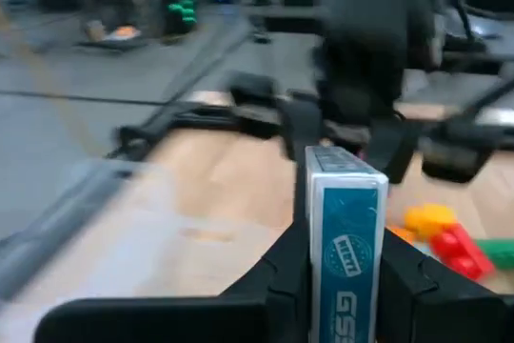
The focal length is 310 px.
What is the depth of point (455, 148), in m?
0.201
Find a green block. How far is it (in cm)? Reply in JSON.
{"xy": [510, 252], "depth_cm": 33.9}
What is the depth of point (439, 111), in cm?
66.6
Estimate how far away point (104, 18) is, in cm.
386.5
